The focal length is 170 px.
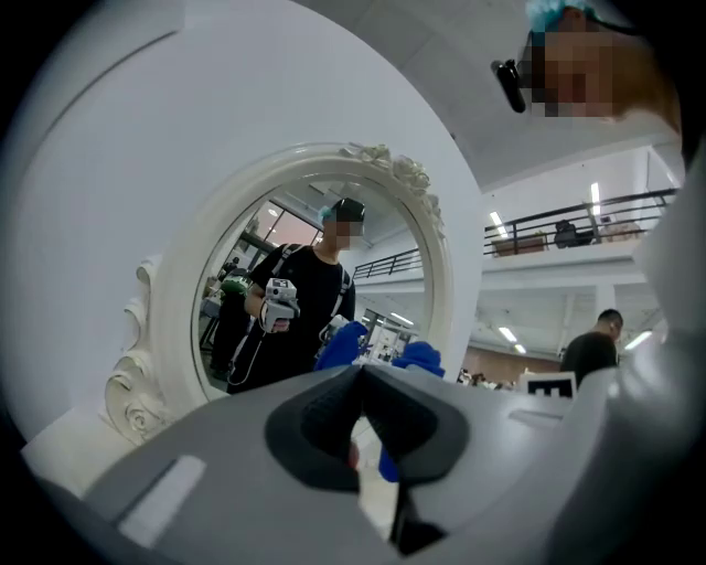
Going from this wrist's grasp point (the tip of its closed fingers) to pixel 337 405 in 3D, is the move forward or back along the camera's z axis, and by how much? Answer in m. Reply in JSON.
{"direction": "back", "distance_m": 0.029}

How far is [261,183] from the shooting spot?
198mm

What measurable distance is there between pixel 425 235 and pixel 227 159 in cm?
41.5

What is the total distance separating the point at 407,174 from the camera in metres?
0.309

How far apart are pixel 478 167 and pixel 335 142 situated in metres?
4.359

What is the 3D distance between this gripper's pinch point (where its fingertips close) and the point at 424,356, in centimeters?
13.3

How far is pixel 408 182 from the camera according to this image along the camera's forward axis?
317 millimetres

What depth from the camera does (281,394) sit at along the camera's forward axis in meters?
0.066

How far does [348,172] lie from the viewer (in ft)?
0.938

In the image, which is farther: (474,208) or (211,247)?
(474,208)

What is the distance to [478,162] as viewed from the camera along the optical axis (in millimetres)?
2675

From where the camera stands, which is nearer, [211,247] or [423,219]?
[211,247]

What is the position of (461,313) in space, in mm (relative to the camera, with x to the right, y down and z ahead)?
(336, 93, 477)

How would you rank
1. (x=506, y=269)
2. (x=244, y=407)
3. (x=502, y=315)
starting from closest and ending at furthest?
(x=244, y=407)
(x=506, y=269)
(x=502, y=315)

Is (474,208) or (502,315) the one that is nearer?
(474,208)

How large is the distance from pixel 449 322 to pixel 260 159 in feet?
1.606

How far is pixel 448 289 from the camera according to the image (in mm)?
370

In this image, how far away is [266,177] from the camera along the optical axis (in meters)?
0.198

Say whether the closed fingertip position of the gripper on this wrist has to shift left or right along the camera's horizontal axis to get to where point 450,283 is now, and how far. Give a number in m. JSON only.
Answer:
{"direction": "right", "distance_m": 0.221}

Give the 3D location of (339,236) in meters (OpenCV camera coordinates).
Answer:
(-0.072, -0.205, 0.691)

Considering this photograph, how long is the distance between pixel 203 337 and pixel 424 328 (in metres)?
3.023

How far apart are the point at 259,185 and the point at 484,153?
449.1 cm

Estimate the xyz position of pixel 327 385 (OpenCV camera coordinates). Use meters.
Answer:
(-0.015, 0.053, 0.080)

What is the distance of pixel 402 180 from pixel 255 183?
0.919 feet

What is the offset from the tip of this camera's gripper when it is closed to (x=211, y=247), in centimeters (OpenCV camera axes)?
(-20.6, -10.4, 7.4)

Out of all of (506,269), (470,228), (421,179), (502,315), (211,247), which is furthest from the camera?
(502,315)

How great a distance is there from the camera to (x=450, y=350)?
0.436 meters
